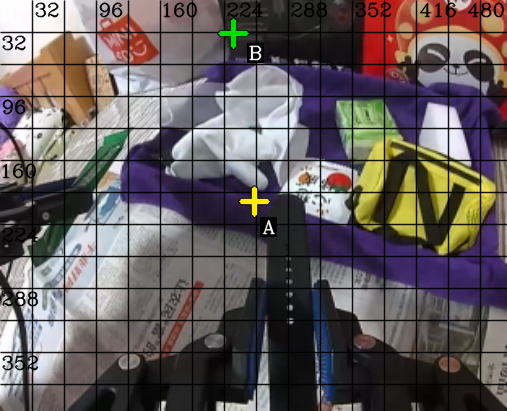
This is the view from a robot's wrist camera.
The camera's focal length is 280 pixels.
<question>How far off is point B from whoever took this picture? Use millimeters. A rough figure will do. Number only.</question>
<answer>372</answer>
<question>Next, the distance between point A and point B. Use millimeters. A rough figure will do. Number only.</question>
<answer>309</answer>
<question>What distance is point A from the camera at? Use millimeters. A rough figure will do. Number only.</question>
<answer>210</answer>
